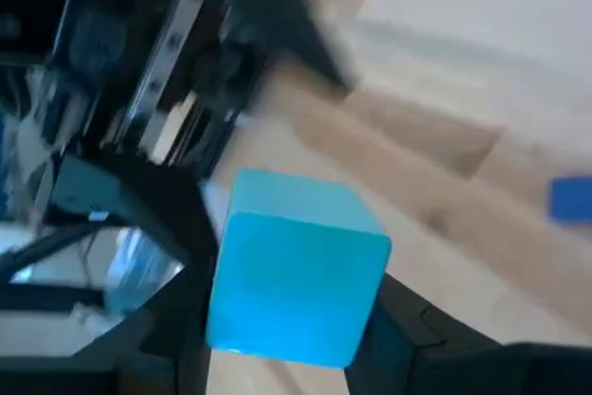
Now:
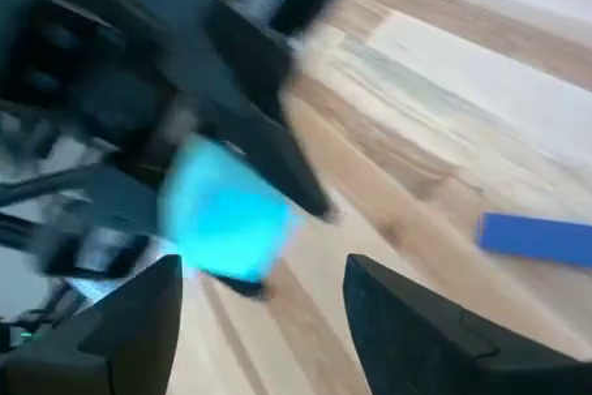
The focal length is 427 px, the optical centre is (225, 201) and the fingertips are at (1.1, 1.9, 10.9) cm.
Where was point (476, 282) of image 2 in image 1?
[559, 261]
